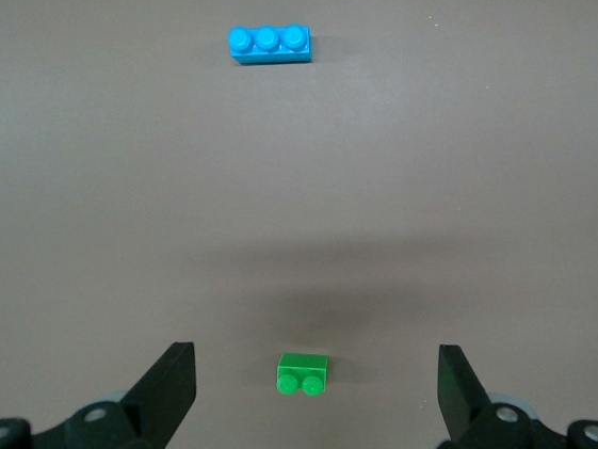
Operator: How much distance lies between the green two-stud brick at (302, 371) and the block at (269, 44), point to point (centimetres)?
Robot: Roughly 40.4 cm.
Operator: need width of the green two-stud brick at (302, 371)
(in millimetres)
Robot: Around 62 mm, I'd say.
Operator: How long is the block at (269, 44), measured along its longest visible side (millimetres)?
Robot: Looks like 95 mm.
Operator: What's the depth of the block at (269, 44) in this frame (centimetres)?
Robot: That's 47.7 cm.
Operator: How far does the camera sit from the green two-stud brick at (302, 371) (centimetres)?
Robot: Estimated at 52.5 cm.
